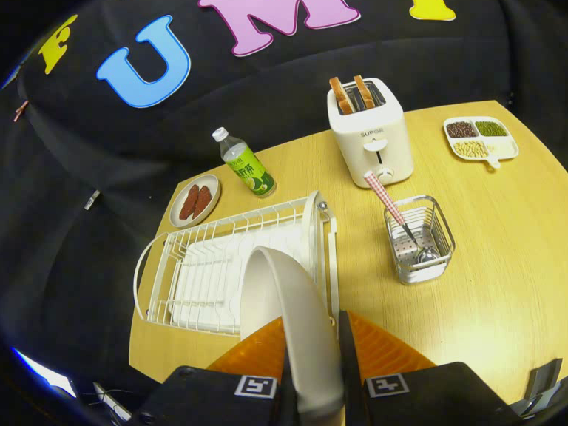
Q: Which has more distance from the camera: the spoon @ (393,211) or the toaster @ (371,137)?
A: toaster
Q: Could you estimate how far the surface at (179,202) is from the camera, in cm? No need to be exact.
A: 75
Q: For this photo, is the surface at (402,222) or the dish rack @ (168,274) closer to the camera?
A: surface at (402,222)
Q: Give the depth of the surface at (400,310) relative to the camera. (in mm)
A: 285
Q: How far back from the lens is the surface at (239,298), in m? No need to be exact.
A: 0.43
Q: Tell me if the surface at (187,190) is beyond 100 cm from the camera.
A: no
